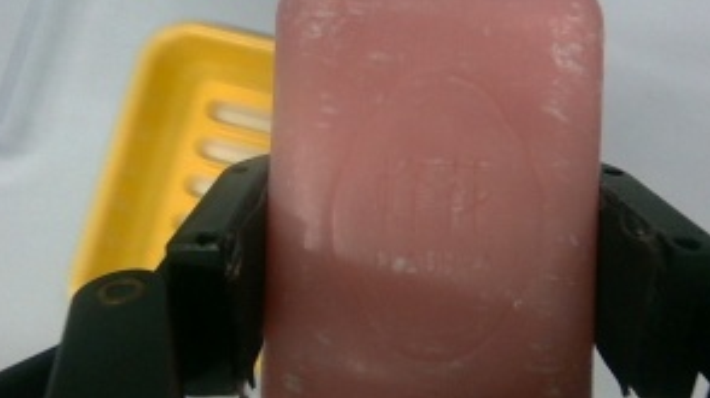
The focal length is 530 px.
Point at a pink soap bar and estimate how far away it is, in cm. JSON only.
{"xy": [433, 189], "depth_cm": 8.1}
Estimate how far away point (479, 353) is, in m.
0.080
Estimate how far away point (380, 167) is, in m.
0.081
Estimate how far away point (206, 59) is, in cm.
22.3
